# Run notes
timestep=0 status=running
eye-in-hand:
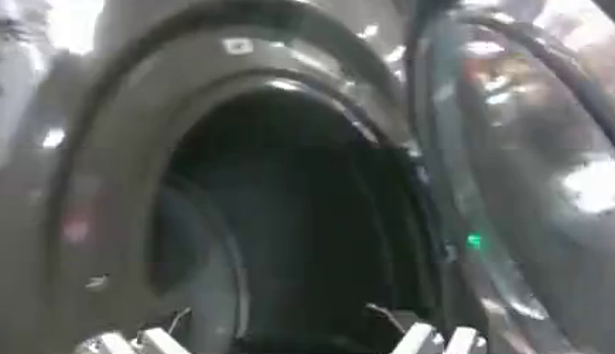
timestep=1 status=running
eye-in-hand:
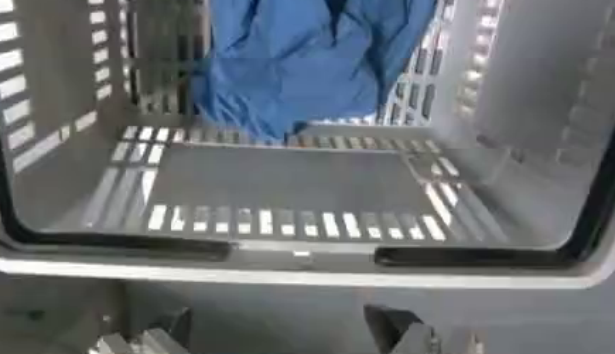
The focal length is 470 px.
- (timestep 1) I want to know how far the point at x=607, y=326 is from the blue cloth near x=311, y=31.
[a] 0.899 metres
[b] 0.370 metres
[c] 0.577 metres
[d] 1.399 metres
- c
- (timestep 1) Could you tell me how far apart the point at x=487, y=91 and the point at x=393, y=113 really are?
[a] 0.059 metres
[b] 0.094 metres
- b
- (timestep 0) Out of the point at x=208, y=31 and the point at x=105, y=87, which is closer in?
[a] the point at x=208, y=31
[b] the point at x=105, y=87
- b
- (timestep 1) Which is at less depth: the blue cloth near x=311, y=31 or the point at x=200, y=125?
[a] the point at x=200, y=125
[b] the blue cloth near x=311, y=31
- b
